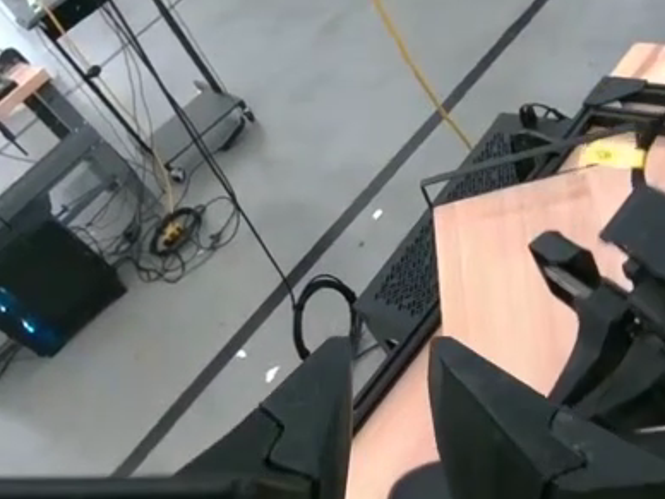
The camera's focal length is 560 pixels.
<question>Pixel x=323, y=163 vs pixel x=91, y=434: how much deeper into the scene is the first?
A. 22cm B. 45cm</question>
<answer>B. 45cm</answer>
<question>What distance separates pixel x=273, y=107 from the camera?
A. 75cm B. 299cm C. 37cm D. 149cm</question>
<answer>B. 299cm</answer>
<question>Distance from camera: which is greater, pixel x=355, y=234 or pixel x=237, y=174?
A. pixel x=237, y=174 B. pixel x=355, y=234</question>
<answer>A. pixel x=237, y=174</answer>
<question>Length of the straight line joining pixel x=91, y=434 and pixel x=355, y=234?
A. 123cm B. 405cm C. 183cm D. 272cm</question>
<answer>A. 123cm</answer>
